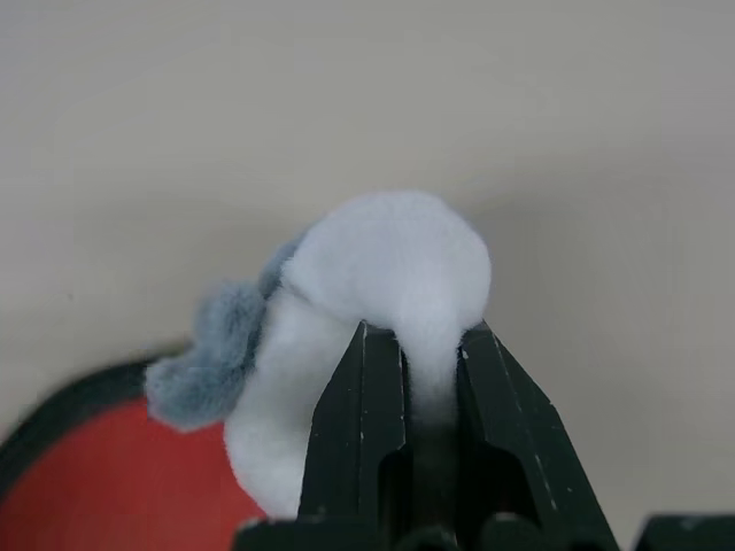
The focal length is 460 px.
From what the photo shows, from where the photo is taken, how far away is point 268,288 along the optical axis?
4.42 inches

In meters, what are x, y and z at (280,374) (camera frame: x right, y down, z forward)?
(-0.017, 0.021, 0.096)

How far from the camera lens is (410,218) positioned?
0.089m

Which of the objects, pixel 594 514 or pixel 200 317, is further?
pixel 200 317

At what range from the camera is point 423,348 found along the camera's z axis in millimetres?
76

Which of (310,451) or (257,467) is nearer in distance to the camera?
(310,451)

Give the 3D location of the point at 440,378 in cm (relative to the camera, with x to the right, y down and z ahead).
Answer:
(1.3, 1.7, 7.5)

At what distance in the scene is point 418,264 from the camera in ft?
0.268

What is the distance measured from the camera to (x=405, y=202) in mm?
92

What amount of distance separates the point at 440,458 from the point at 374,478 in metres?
0.020

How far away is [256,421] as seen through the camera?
0.094m

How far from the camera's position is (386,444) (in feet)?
0.199

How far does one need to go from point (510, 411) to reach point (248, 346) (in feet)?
0.189

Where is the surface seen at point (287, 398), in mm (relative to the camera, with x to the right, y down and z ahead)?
(-15, 26, 94)

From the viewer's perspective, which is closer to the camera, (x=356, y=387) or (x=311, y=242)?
(x=356, y=387)

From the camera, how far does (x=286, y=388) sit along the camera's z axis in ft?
0.311

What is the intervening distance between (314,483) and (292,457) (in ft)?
0.118

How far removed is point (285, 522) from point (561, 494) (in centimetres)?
3.4

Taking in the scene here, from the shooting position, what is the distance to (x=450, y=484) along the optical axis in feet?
0.240

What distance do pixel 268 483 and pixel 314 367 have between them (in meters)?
0.025

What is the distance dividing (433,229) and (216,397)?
56 millimetres
